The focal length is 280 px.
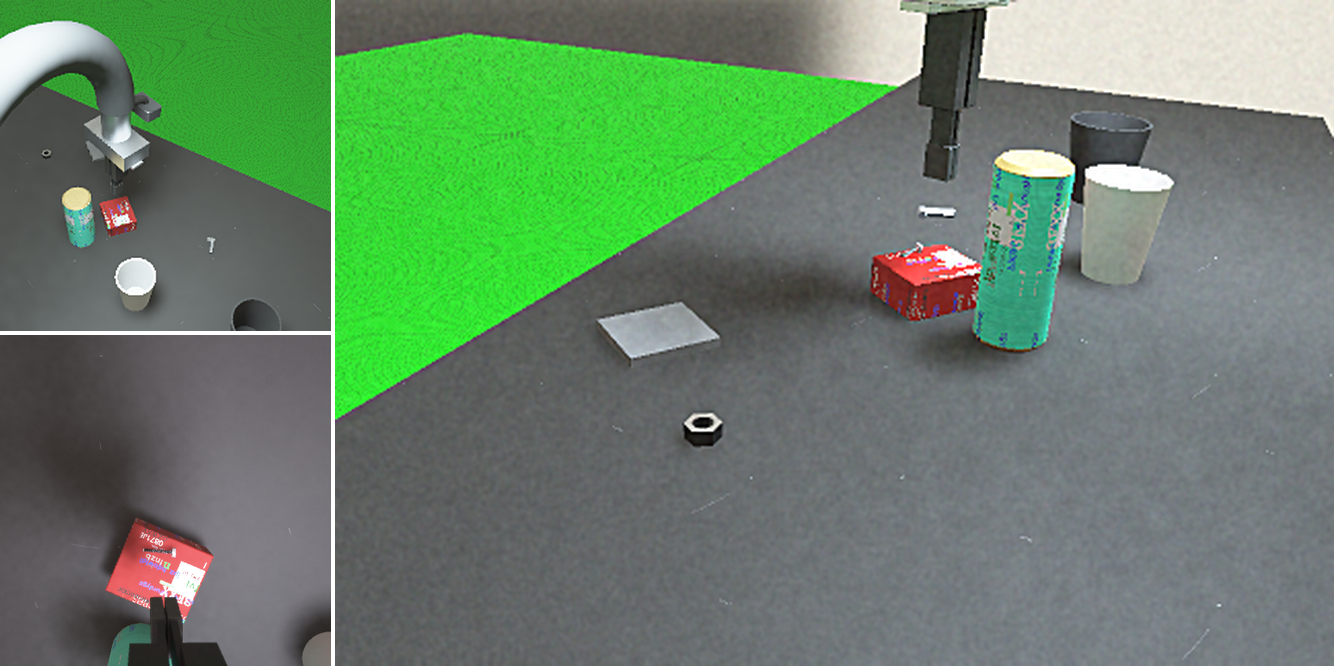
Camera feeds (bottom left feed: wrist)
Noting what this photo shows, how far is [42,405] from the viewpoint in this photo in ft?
0.798

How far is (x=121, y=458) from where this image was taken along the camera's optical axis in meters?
0.250

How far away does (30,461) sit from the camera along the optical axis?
246 mm

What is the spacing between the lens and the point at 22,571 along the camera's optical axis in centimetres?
25.2

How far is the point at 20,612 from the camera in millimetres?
255

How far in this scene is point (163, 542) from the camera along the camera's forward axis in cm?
22.6

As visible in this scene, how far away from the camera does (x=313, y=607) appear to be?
27.0cm

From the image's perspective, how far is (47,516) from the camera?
0.250m

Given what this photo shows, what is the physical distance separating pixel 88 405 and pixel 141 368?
0.182 feet

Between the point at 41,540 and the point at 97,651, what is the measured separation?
0.381 ft

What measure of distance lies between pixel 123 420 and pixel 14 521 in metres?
0.133

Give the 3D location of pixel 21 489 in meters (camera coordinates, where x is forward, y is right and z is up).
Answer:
(0.247, -0.130, 0.010)

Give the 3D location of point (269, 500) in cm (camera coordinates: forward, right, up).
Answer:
(26.0, 9.2, 0.0)

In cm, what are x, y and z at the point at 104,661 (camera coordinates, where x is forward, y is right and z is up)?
(26.2, -5.8, -15.0)

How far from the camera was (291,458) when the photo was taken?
10.19 inches
